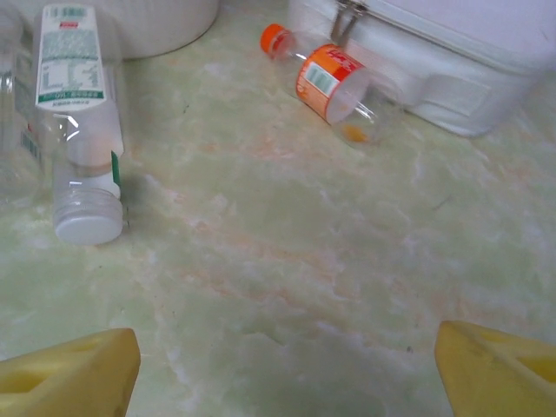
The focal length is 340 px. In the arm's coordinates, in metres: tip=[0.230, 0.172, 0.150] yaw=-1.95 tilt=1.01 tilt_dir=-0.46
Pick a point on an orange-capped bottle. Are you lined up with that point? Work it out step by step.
Orange-capped bottle: pixel (326, 82)
Going straight down, the gripper lands at: (260, 387)
Error right in the picture ≈ 0.050 m
Error up in the picture ≈ 0.226 m
Picture right, in the arm's axes = (cos(yaw), sin(yaw)) = (cos(-1.95), sin(-1.95)) = (-0.370, -0.929)
Picture up, in the arm's axes = (-sin(yaw), cos(yaw)) = (0.929, -0.370)
Move = error right * picture right + error up * picture up = 0.050 * (-0.370, -0.929) + 0.226 * (0.929, -0.370) = (0.191, -0.130) m
Goal = tip + move = (0.230, 0.172) + (0.191, -0.130) = (0.421, 0.042) m
Distance to move = sqrt(0.191^2 + (-0.130)^2) = 0.231 m
Lined up (within 0.02 m)? 0.231 >= 0.02, so no
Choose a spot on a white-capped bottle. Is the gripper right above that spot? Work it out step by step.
White-capped bottle: pixel (80, 148)
Going straight down, the gripper lands at: (260, 387)
Error right in the picture ≈ -0.129 m
Error up in the picture ≈ 0.143 m
Picture right, in the arm's axes = (cos(yaw), sin(yaw)) = (cos(-1.95), sin(-1.95)) = (-0.370, -0.929)
Picture up, in the arm's axes = (-sin(yaw), cos(yaw)) = (0.929, -0.370)
Move = error right * picture right + error up * picture up = -0.129 * (-0.370, -0.929) + 0.143 * (0.929, -0.370) = (0.181, 0.067) m
Goal = tip + move = (0.230, 0.172) + (0.181, 0.067) = (0.411, 0.239) m
Distance to move = sqrt(0.181^2 + 0.067^2) = 0.193 m
Lined up (within 0.02 m)? 0.193 >= 0.02, so no
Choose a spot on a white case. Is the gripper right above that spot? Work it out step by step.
White case: pixel (453, 53)
Going straight down, the gripper lands at: (260, 387)
Error right in the picture ≈ 0.157 m
Error up in the picture ≈ 0.244 m
Picture right, in the arm's axes = (cos(yaw), sin(yaw)) = (cos(-1.95), sin(-1.95)) = (-0.370, -0.929)
Picture up, in the arm's axes = (-sin(yaw), cos(yaw)) = (0.929, -0.370)
Move = error right * picture right + error up * picture up = 0.157 * (-0.370, -0.929) + 0.244 * (0.929, -0.370) = (0.169, -0.236) m
Goal = tip + move = (0.230, 0.172) + (0.169, -0.236) = (0.399, -0.064) m
Distance to move = sqrt(0.169^2 + (-0.236)^2) = 0.290 m
Lined up (within 0.02 m)? 0.290 >= 0.02, so no
